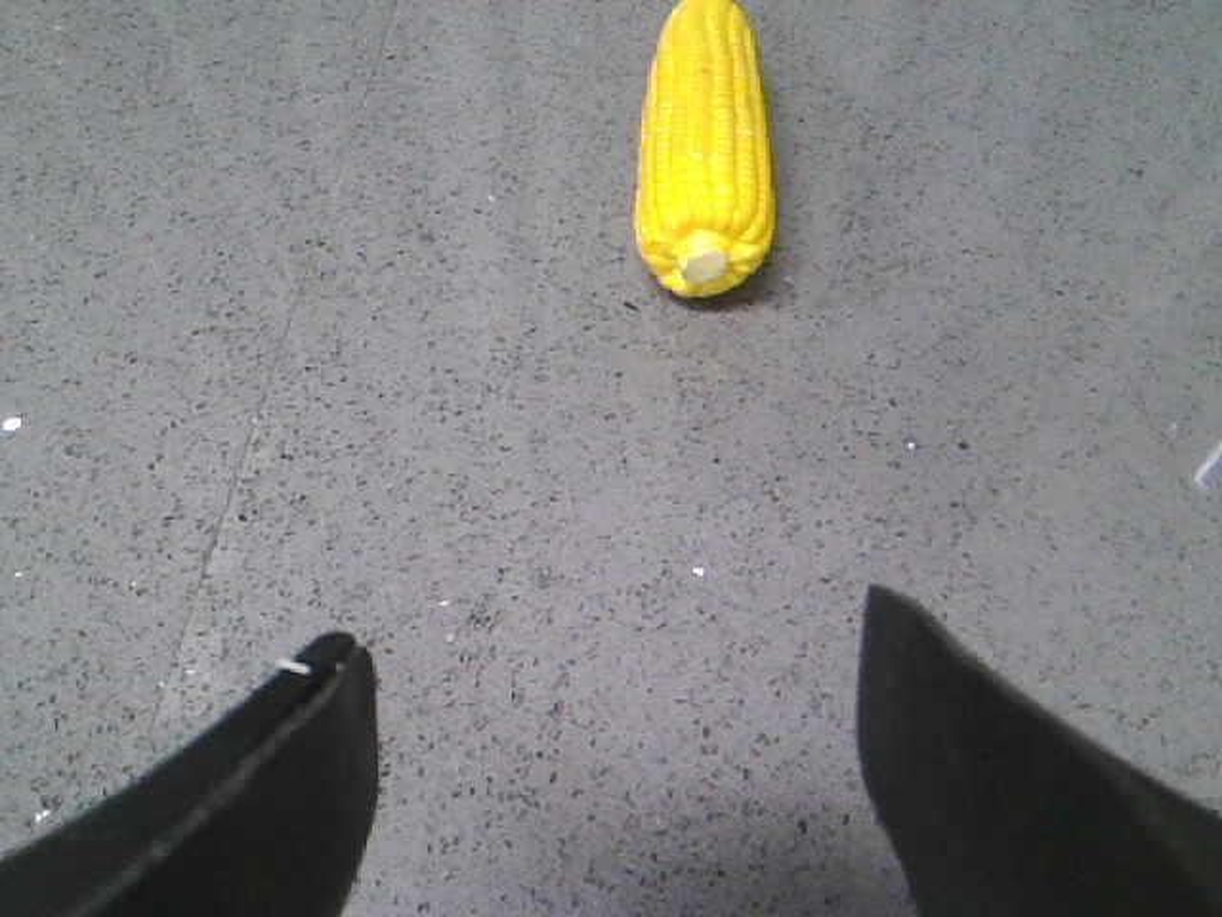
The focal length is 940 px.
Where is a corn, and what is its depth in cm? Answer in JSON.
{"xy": [707, 209], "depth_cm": 31.6}
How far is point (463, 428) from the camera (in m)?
0.316
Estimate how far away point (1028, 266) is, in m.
0.365
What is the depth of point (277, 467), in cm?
30.6
